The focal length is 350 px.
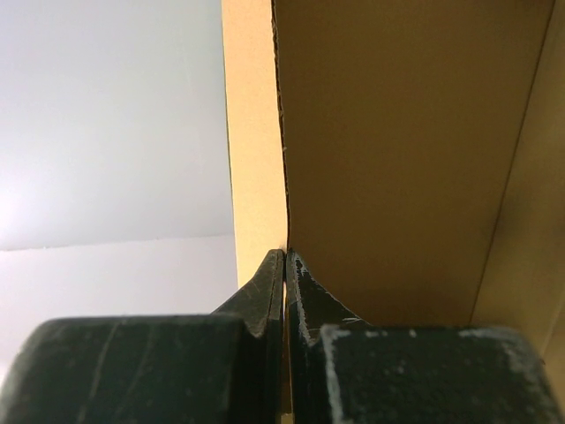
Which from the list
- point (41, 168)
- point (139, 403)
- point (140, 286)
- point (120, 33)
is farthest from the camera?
point (140, 286)

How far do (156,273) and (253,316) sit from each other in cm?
96.1

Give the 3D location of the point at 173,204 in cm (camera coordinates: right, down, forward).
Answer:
(-30.4, -3.4, 90.7)

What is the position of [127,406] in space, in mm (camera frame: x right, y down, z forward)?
(-14, 16, 29)

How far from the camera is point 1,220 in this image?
849mm

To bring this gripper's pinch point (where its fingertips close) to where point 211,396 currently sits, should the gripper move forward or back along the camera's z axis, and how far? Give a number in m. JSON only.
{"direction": "back", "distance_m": 0.119}

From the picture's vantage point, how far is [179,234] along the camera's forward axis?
3.346 feet

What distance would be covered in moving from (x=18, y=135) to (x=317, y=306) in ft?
2.66

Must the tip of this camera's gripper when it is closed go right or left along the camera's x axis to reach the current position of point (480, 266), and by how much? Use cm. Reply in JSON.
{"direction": "right", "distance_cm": 14.7}

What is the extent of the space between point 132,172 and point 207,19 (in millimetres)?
395

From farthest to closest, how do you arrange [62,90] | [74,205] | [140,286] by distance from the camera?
[140,286]
[74,205]
[62,90]

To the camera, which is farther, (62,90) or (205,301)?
(205,301)

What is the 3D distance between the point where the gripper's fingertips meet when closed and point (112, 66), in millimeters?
604

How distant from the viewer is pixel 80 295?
90.0 cm

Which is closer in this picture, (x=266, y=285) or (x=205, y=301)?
(x=266, y=285)

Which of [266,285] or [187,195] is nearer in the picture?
[266,285]

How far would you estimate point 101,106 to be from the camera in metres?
0.65

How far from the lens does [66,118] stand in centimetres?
65.6

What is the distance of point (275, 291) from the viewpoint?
0.10 m

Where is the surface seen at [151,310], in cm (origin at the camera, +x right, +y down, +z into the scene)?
(-35.8, 24.1, 89.6)

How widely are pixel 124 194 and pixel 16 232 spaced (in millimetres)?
324

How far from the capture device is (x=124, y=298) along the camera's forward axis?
90.9 centimetres

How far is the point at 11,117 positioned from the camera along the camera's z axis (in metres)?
0.63

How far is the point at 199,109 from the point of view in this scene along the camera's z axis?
27.17 inches

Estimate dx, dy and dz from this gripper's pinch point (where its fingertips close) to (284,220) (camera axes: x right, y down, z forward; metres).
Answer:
(-0.001, -0.017, 0.001)

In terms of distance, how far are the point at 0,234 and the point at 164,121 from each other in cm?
58.6

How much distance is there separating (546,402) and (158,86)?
2.324 feet
